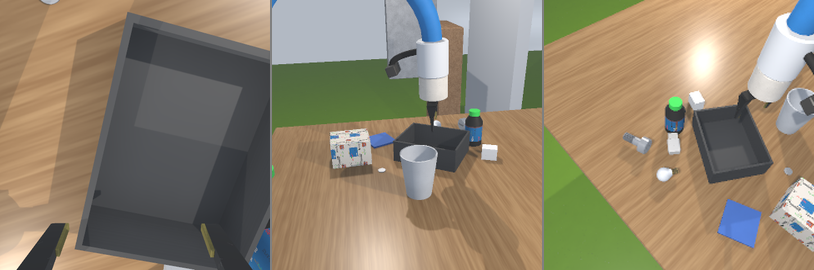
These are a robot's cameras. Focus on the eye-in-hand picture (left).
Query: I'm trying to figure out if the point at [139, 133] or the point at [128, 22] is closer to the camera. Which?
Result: point at [128, 22]
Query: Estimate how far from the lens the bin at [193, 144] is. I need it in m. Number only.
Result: 0.245
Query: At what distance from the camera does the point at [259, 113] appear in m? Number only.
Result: 0.239
